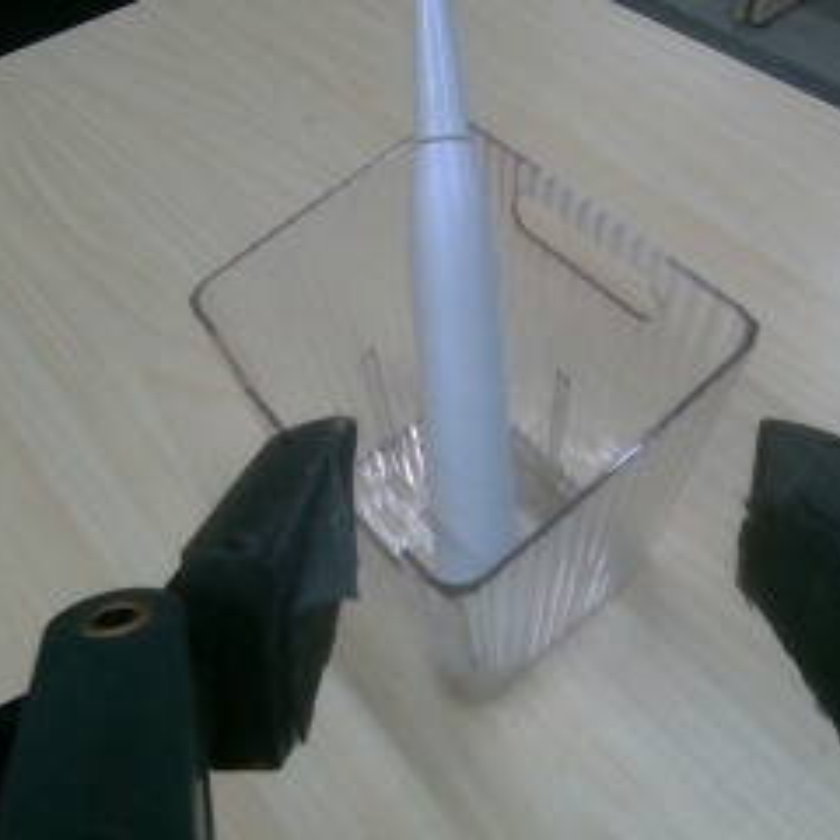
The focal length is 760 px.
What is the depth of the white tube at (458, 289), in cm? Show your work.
Actual span: about 2.3 cm
Endpoints: (414, 293), (497, 286)
Span in pixels = sqrt((497 - 414)^2 + (293 - 286)^2) = 83 px
Distance from the camera = focal length * actual span / span in pixels = 760 * 2.3 / 83 = 21.1 cm
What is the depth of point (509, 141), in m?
0.393
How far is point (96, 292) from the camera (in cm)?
33.4
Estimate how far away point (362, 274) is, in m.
0.226
